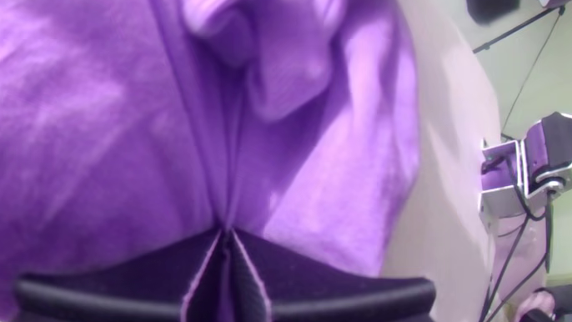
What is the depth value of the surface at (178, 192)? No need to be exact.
The surface at (178, 192) lies at roughly 9 cm from the camera.
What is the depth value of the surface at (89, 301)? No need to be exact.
The surface at (89, 301) lies at roughly 3 cm from the camera.
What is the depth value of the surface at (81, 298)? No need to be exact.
The surface at (81, 298) lies at roughly 3 cm from the camera.
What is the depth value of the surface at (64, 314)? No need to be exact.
The surface at (64, 314) lies at roughly 3 cm from the camera.
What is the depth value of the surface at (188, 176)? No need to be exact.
The surface at (188, 176) lies at roughly 9 cm from the camera.
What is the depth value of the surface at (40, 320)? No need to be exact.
The surface at (40, 320) lies at roughly 3 cm from the camera.
